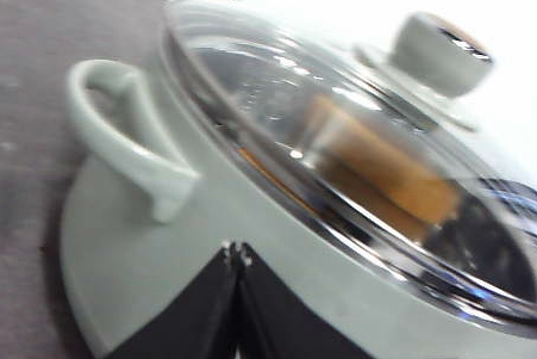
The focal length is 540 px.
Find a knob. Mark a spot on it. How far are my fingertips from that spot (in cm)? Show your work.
Where the fingertips would meet: pixel (235, 261), depth ≈ 13.3 cm
Knob: pixel (432, 50), depth ≈ 23.6 cm
Forward = object depth − fingertip depth = 23.6 − 13.3 = 10.3 cm
Right of the fingertips ≈ 8.6 cm
Down from the fingertips ≈ -7.1 cm
Total distance = √(forward² + right² + down²) = √(10.3² + 8.6² + (-7.1)²) = 15.2 cm
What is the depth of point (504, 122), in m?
0.966
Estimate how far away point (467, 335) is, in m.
0.176
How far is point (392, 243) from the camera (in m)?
0.171
